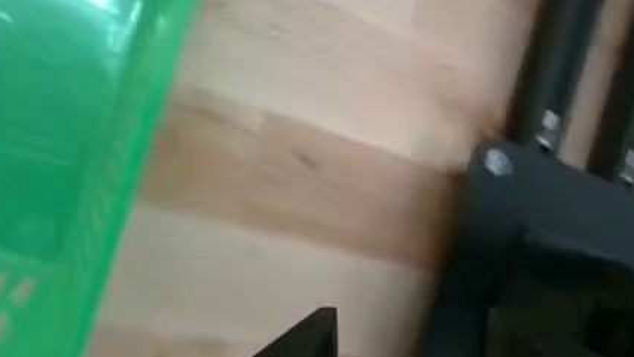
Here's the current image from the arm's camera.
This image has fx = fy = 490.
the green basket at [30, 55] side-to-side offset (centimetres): 11 left
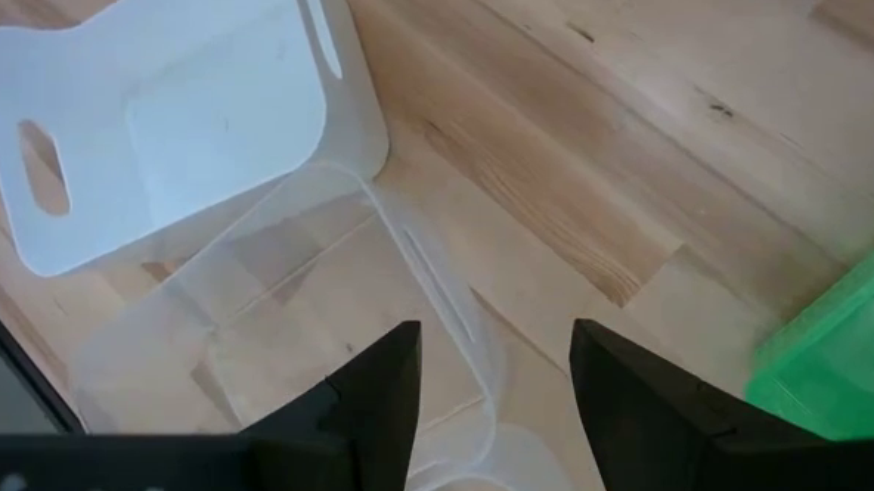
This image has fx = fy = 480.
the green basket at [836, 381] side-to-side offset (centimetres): 16 right
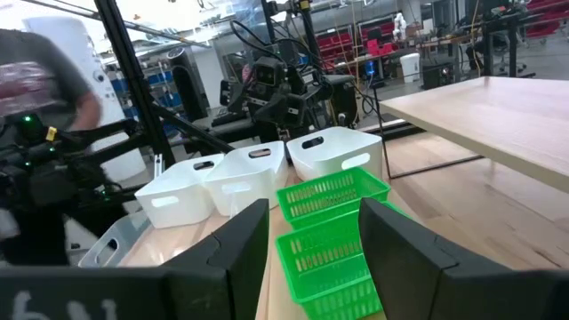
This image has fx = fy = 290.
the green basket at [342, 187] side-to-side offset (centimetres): 8 right
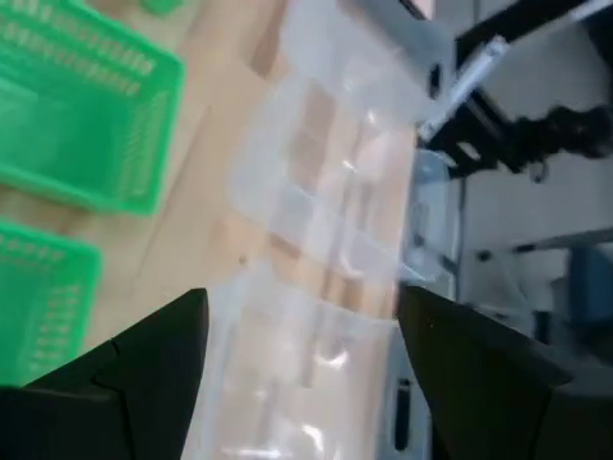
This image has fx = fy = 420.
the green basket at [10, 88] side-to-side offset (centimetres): 17 left
